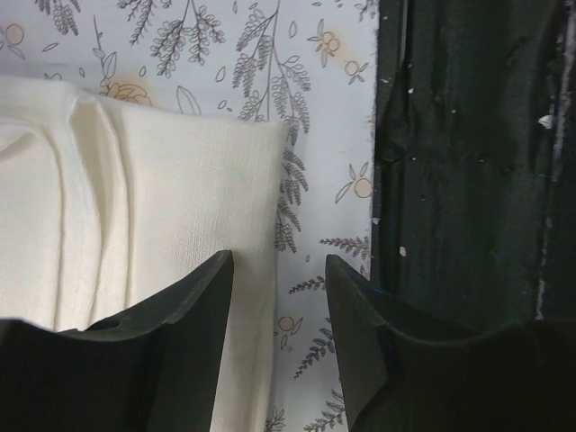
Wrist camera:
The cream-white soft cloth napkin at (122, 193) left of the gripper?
Yes
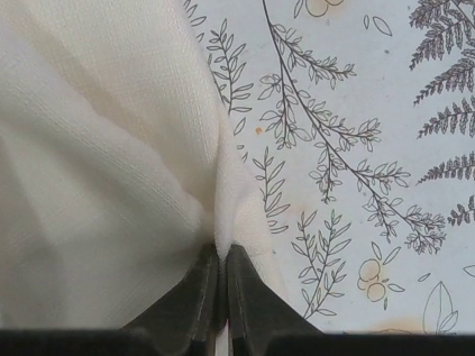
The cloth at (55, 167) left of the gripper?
Yes
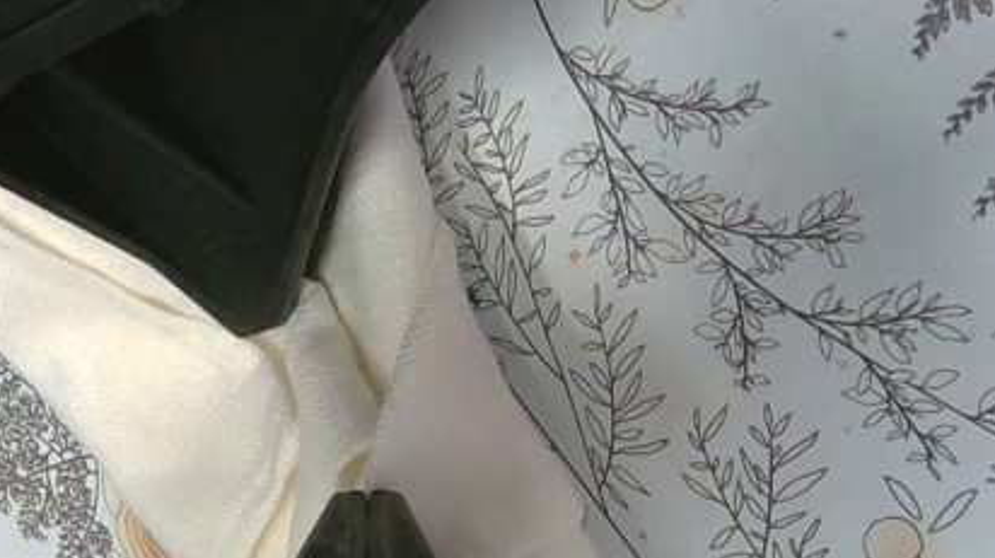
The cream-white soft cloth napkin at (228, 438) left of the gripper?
Yes
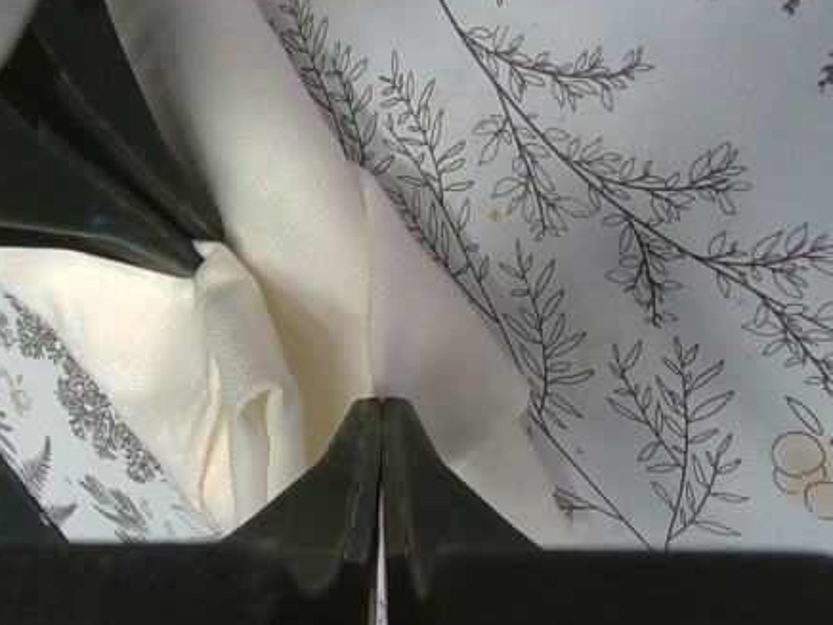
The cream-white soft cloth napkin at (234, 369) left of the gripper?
Yes
